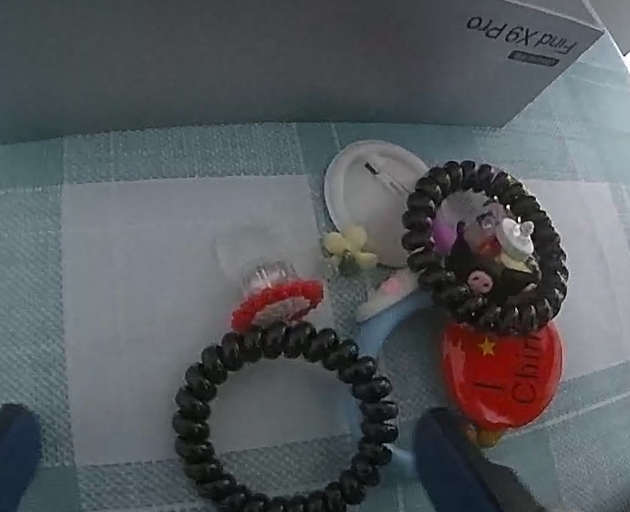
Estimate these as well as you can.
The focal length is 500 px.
- Does point <199, 248> sit beyond the 0.3m mark from the camera? Return a boolean.
= False
- How far into the scene is point <249, 435>, counting from the camera? In m, please. Number only.
= 0.120
- Tell me how far into the scene point <240, 151> sits, measured from the camera. In m, please. Number only.
= 0.146
- Report the depth value at point <582, 464>. In m, please. Number only.
= 0.150
